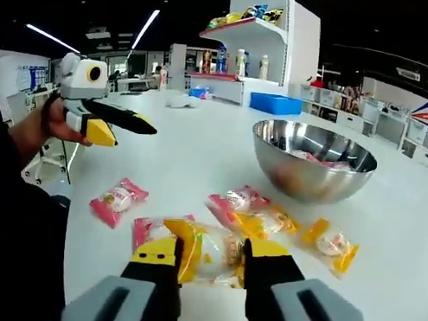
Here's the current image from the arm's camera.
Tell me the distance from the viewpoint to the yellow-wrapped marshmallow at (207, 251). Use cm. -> Roughly 8.9 cm
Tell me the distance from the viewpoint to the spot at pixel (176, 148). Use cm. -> Roughly 38.9 cm
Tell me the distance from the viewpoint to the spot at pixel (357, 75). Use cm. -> Roughly 418.6 cm
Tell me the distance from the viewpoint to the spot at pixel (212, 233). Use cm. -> Roughly 10.0 cm
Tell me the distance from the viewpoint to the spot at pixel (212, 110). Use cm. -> Roughly 78.9 cm
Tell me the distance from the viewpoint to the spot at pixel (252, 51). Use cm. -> Roughly 114.6 cm
